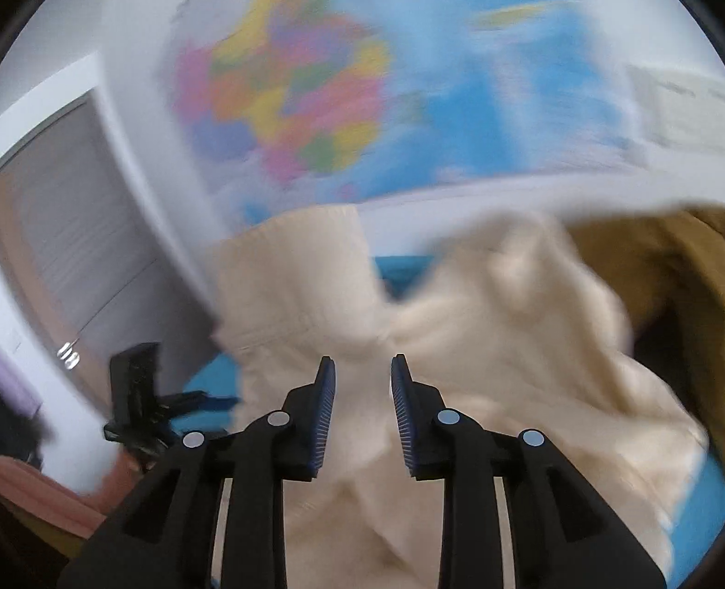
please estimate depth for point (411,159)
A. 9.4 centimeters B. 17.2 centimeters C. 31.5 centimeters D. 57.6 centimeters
C
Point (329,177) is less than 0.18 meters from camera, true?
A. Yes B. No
B
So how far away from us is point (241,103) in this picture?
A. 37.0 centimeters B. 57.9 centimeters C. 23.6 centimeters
A
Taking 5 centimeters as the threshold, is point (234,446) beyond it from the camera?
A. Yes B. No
A
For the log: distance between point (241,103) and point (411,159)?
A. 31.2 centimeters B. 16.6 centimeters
A
